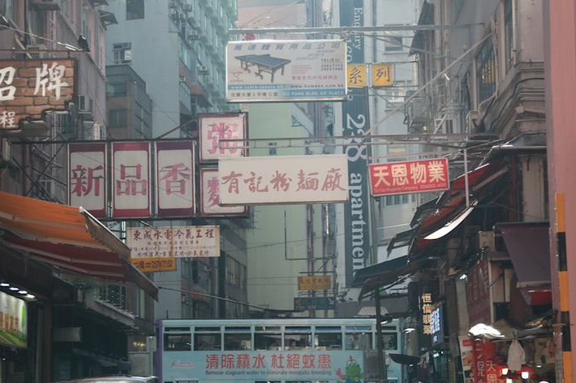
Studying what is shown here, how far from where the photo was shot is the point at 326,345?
108 feet

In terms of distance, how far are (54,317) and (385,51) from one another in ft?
159

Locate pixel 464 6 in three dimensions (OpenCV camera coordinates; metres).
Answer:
(4.18, -4.38, 27.23)

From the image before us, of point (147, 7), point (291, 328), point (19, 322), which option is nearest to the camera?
point (19, 322)

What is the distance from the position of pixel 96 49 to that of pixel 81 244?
20.0 m

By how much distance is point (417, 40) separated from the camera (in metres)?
35.5

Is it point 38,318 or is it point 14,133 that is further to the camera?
point 38,318

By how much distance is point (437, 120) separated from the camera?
30740 mm

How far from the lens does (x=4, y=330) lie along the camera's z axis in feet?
75.9

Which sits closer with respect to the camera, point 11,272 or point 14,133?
point 14,133

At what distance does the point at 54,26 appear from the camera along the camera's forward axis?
28.7 meters

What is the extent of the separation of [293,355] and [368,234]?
30218mm

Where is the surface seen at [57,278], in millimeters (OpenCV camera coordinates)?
(-5449, 2065, 26784)

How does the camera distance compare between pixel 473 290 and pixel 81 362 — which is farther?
pixel 81 362

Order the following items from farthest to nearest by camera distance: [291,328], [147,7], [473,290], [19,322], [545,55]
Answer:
[147,7], [291,328], [19,322], [473,290], [545,55]

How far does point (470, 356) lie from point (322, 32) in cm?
766

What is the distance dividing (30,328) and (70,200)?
4719 millimetres

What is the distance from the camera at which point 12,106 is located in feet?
45.2

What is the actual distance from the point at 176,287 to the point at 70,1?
85.8 feet

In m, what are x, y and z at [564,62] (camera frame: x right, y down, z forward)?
(3.05, -1.42, 12.73)

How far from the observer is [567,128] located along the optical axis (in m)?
12.6

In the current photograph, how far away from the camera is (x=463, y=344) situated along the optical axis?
21.9 metres

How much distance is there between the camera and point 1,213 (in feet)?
52.3
